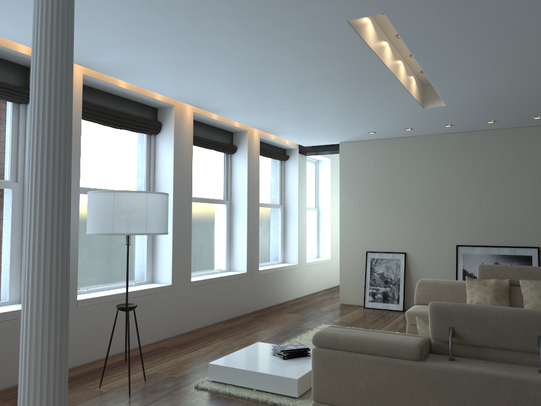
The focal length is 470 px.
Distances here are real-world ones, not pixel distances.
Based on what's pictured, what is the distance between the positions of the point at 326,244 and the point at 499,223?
4299 millimetres

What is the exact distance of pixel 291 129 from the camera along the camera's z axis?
762 centimetres

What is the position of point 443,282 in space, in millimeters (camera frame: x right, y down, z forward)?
(2335, 1073, 6322)

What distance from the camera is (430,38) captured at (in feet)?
12.8

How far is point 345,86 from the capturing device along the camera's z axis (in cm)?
523

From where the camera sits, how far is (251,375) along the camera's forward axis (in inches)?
160

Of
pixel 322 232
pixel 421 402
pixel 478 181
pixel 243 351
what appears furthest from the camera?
pixel 322 232

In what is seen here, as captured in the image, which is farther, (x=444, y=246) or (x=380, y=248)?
(x=380, y=248)

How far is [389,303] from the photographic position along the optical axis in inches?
315

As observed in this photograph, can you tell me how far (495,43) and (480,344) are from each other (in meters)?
2.52

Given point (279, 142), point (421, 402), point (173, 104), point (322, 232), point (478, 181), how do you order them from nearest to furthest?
point (421, 402), point (173, 104), point (478, 181), point (279, 142), point (322, 232)

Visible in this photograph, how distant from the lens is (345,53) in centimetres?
423

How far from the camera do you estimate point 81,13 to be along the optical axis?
11.3ft

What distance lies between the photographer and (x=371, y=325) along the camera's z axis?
677 cm

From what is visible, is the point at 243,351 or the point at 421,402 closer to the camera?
the point at 421,402

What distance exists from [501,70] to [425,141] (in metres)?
3.36

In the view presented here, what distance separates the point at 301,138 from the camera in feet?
27.4

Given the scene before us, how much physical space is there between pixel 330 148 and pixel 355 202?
1.26 meters

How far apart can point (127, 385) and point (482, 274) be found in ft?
14.9

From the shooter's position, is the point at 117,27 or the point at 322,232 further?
the point at 322,232

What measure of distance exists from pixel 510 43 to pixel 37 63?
146 inches

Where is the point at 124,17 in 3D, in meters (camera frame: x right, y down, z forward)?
(-1.09, -1.39, 3.51)

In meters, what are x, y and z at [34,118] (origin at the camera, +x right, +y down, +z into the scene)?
(-0.93, -0.33, 1.85)
